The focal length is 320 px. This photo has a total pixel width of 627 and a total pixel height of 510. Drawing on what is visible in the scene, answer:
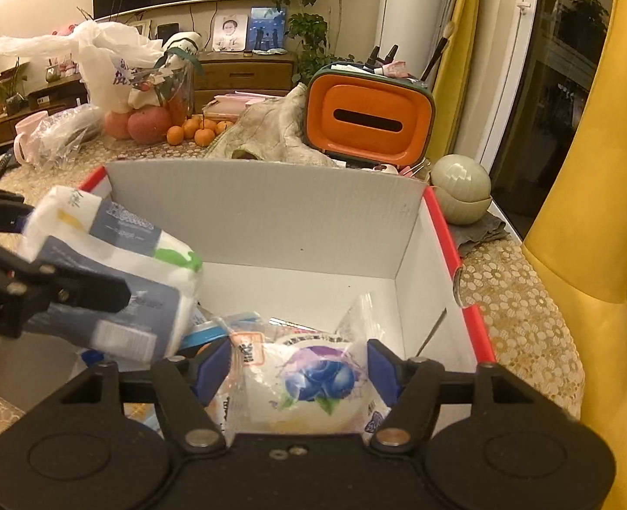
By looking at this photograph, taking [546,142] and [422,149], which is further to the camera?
[546,142]

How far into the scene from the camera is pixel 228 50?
1.568 meters

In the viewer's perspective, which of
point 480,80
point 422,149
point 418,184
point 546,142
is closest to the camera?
point 418,184

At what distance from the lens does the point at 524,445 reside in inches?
1.79

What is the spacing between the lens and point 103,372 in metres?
0.073

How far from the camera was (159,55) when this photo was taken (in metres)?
0.476

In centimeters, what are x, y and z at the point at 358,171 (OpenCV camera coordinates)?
(3.5, -6.4, 24.0)

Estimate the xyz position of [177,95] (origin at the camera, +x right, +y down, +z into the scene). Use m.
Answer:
(-0.242, -0.292, 0.499)

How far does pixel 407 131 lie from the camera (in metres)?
0.437

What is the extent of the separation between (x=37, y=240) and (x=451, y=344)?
9.10 inches

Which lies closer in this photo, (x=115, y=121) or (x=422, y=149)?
(x=422, y=149)

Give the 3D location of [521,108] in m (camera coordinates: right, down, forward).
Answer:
(0.951, -0.676, 1.140)

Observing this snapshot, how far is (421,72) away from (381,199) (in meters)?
1.438

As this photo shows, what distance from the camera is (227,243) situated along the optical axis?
29.0 centimetres

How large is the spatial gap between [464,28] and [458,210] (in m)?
1.249

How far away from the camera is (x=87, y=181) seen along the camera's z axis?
214 millimetres

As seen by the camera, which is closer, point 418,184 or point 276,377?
point 276,377

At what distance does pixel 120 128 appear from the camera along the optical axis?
0.506 meters

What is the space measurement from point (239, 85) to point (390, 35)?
789 mm

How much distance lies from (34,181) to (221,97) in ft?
1.317

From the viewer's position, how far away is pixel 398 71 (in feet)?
1.460

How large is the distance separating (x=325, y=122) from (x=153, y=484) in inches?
18.95

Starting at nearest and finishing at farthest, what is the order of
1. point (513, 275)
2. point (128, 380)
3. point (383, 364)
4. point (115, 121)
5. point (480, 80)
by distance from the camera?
point (128, 380) < point (383, 364) < point (513, 275) < point (115, 121) < point (480, 80)
